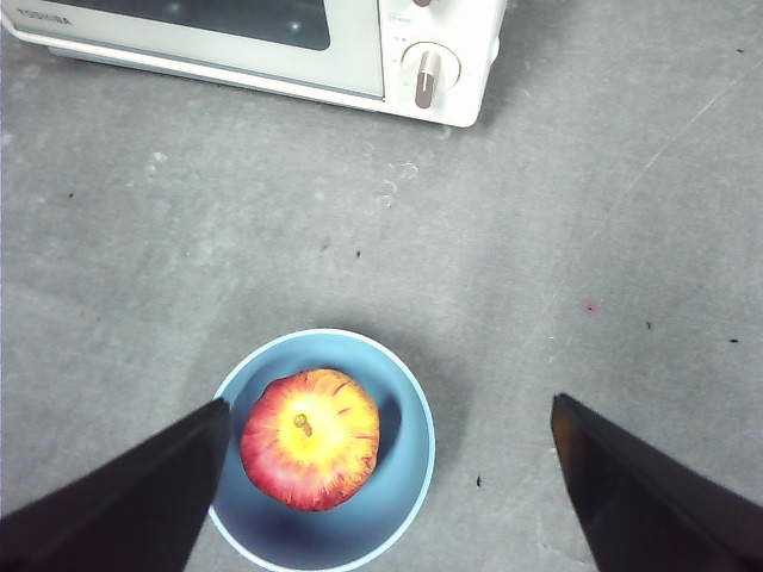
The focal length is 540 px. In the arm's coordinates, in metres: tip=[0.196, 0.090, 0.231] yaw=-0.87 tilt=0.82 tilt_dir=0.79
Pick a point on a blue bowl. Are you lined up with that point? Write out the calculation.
Blue bowl: at (411, 471)
Spot straight below the gripper: (420, 481)
Gap right in the picture ≈ -0.005 m
Gap up in the picture ≈ 0.007 m
Picture right, in the arm's axes = (cos(yaw), sin(yaw)) = (cos(-0.87), sin(-0.87)) = (0.645, -0.764)
Picture up, in the arm's axes = (-sin(yaw), cos(yaw)) = (0.764, 0.645)
Move = gap right × picture right + gap up × picture up = -0.005 × (0.645, -0.764) + 0.007 × (0.764, 0.645) = (0.002, 0.008) m
Target = tip + move = (0.196, 0.090) + (0.002, 0.008) = (0.198, 0.098) m
Length of the move = √(0.002² + 0.008²) = 0.008 m
Lined up (within 0.02 m)? 0.008 < 0.02, so yes
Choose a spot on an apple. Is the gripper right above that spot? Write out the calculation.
Apple: at (311, 437)
Spot straight below the gripper: (420, 481)
Gap right in the picture ≈ -0.053 m
Gap up in the picture ≈ 0.019 m
Picture right, in the arm's axes = (cos(yaw), sin(yaw)) = (cos(-0.87), sin(-0.87)) = (0.645, -0.764)
Picture up, in the arm's axes = (-sin(yaw), cos(yaw)) = (0.764, 0.645)
Move = gap right × picture right + gap up × picture up = -0.053 × (0.645, -0.764) + 0.019 × (0.764, 0.645) = (-0.020, 0.053) m
Target = tip + move = (0.196, 0.090) + (-0.020, 0.053) = (0.176, 0.143) m
Length of the move = √((-0.020)² + 0.053²) = 0.057 m
Lined up (within 0.02 m)? 0.057 ≥ 0.02, so no
